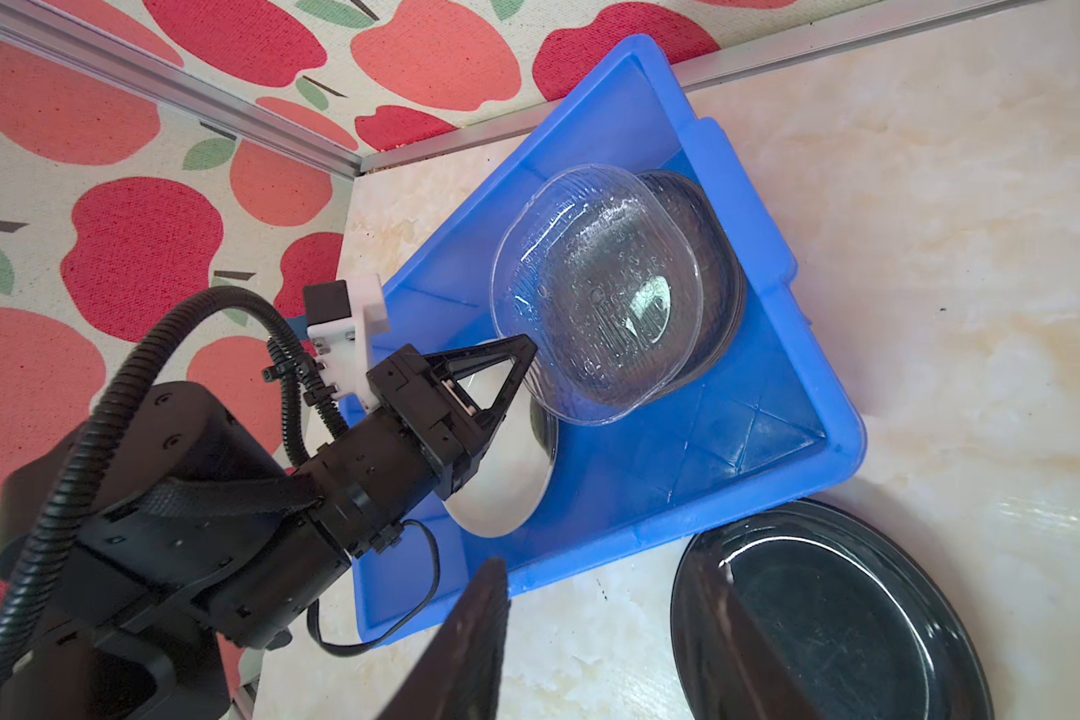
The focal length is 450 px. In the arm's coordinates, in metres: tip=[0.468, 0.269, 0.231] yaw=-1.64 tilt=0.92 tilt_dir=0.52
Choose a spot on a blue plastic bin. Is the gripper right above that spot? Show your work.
Blue plastic bin: pixel (756, 437)
Where the gripper would land: (756, 514)
Gap right in the image: about -0.023 m
Gap up in the image: about 0.030 m
Image right, in the arm's axes = (cos(yaw), sin(yaw)) = (cos(-1.64), sin(-1.64)) = (-0.069, -0.998)
Image up, in the arm's axes = (-sin(yaw), cos(yaw)) = (0.998, -0.069)
Move = gap right * image right + gap up * image up = -0.023 * (-0.069, -0.998) + 0.030 * (0.998, -0.069) = (0.032, 0.021) m
Target = tip + move = (0.468, 0.269) + (0.032, 0.021) = (0.500, 0.290) m
Length of the move = sqrt(0.032^2 + 0.021^2) = 0.038 m
Lined up (within 0.02 m)? 0.038 >= 0.02, so no
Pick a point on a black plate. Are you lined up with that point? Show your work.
Black plate: pixel (864, 631)
Where the gripper would land: (756, 514)
Gap right in the image: about 0.021 m
Gap up in the image: about -0.062 m
Image right, in the arm's axes = (cos(yaw), sin(yaw)) = (cos(-1.64), sin(-1.64)) = (-0.069, -0.998)
Image up, in the arm's axes = (-sin(yaw), cos(yaw)) = (0.998, -0.069)
Move = gap right * image right + gap up * image up = 0.021 * (-0.069, -0.998) + (-0.062) * (0.998, -0.069) = (-0.063, -0.017) m
Target = tip + move = (0.468, 0.269) + (-0.063, -0.017) = (0.405, 0.252) m
Length of the move = sqrt((-0.063)^2 + (-0.017)^2) = 0.065 m
Lined up (within 0.02 m)? 0.065 >= 0.02, so no
